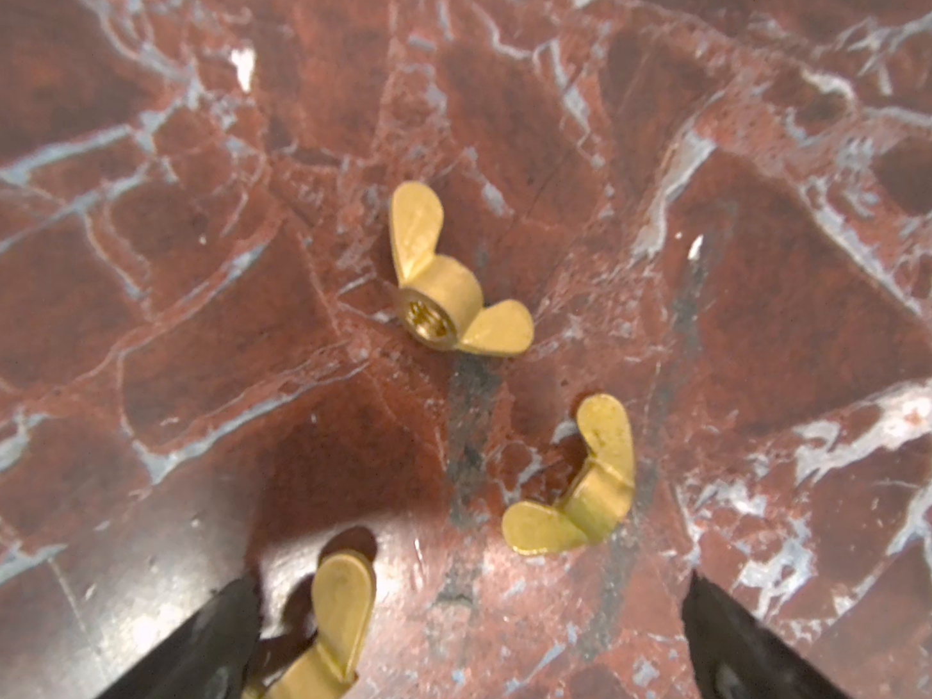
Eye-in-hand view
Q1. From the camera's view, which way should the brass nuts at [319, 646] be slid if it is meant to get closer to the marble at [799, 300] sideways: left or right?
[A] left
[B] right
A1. [B]

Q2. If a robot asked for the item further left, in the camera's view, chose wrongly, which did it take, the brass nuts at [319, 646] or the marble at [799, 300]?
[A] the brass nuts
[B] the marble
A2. [B]

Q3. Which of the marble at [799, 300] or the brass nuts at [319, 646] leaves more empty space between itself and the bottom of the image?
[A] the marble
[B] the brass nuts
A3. [A]

